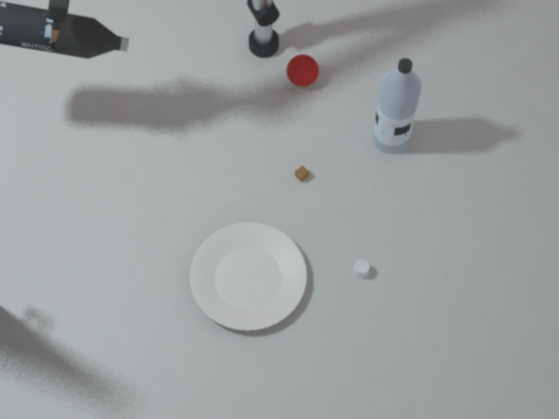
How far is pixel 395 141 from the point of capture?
2391 mm

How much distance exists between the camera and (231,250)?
91.47 inches

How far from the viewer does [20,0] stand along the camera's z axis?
2642mm

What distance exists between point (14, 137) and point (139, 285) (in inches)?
19.61

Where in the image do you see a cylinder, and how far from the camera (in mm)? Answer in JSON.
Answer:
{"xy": [361, 268], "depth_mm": 2281}

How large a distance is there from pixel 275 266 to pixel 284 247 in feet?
0.16

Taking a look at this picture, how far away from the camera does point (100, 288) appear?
2286mm

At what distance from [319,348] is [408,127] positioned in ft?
1.79

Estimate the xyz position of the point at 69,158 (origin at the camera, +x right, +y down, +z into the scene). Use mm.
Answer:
(-497, -121, 2434)

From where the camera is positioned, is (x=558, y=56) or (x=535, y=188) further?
(x=558, y=56)

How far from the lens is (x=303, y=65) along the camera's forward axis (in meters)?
2.47

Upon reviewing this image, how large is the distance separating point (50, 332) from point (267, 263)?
500 mm

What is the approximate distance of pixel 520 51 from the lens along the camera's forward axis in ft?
8.46

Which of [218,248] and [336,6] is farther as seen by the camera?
[336,6]

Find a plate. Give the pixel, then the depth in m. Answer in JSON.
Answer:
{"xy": [248, 276], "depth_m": 2.296}

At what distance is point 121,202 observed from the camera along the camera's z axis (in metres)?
2.38

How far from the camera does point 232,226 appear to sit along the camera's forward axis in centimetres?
232.9

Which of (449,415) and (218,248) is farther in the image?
(218,248)

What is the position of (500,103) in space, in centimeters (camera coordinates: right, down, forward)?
(53.8, -25.9, 250.9)
